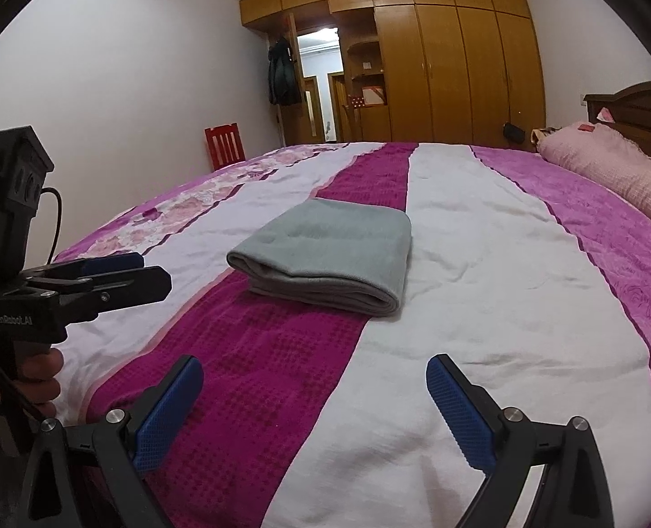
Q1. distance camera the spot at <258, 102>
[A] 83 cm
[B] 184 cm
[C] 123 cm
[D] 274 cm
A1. [D] 274 cm

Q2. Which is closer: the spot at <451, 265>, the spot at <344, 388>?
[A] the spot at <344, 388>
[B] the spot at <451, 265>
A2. [A] the spot at <344, 388>

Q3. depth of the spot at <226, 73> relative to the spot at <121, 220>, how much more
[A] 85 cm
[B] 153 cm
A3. [B] 153 cm

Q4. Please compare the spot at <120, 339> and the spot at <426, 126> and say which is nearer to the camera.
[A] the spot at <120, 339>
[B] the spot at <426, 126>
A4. [A] the spot at <120, 339>

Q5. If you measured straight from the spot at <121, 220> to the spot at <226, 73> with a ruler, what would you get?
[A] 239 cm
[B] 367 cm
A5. [A] 239 cm

